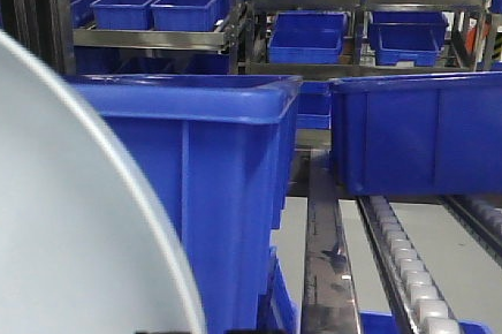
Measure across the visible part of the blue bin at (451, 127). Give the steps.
Real size ≈ 17.5 cm
Opposite edges: (451, 75), (453, 193)
Apparent size = √((453 - 451)² + (193 - 75)²) = 118 px
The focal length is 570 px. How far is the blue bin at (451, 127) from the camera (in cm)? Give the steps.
Distance from the camera = focal length · real size / apparent size = 570 · 17.5 / 118 = 84.5 cm
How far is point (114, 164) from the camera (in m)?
0.112
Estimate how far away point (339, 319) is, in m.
0.392
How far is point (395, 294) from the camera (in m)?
0.543
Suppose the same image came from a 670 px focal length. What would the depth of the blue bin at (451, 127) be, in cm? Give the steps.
Distance from the camera = focal length · real size / apparent size = 670 · 17.5 / 118 = 99.4 cm
